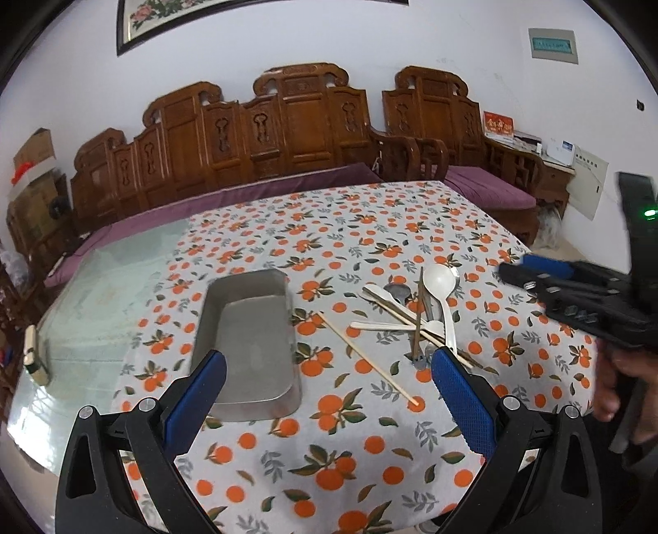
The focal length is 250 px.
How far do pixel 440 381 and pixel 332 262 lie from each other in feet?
1.216

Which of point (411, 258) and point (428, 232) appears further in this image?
point (428, 232)

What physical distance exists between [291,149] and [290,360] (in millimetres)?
1232

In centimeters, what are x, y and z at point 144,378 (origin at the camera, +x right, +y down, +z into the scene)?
(-27.7, 14.8, 28.6)

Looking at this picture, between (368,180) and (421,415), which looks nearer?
(421,415)

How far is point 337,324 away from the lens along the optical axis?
355 millimetres

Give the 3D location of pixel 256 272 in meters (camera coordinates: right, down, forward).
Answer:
(-0.108, -0.011, 0.370)

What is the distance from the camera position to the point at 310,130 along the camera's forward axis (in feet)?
3.927

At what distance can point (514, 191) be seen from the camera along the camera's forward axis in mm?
971

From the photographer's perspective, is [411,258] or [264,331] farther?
[411,258]

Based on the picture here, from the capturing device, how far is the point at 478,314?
33.9cm

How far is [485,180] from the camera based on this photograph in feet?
3.534

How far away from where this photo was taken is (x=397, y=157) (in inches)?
37.13

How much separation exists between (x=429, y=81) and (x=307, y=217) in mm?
1331

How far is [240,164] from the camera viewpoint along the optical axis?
1.219m

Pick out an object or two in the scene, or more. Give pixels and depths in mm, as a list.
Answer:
- empty tin (251, 328): 354 mm
- worktop (370, 452): 215 mm

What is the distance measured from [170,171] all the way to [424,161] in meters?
1.356

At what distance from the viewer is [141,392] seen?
26.6 centimetres
